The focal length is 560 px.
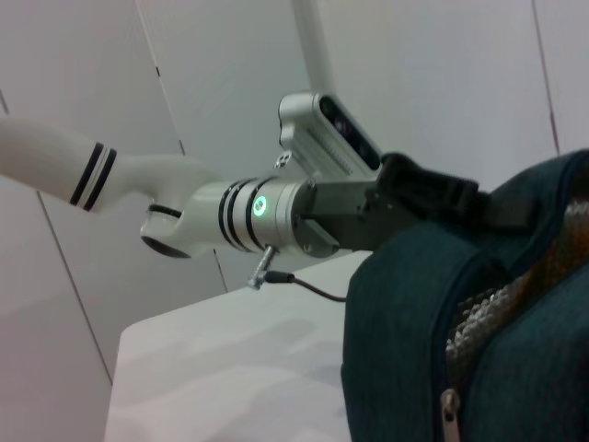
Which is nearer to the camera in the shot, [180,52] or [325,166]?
[325,166]

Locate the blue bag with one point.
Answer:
(433, 322)

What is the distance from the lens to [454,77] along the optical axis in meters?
0.858

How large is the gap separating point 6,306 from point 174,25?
0.875m

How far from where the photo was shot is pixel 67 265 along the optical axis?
5.029 ft

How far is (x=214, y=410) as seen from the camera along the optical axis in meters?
0.503

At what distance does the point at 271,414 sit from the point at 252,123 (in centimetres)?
112.3

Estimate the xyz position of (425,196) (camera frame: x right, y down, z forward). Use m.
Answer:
(0.066, -0.014, 0.294)

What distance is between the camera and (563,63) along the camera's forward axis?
642 mm

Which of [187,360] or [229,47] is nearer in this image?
[187,360]

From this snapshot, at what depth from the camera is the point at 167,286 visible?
1.603 metres

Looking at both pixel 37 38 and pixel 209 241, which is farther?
pixel 37 38

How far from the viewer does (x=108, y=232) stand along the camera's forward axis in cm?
152.9

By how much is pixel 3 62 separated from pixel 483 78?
3.939ft

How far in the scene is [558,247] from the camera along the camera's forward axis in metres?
0.266

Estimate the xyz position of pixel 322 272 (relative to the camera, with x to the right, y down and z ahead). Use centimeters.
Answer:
(3.1, 6.8, 78.5)

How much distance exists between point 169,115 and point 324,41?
1.492 ft

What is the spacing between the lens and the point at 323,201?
35.7 cm
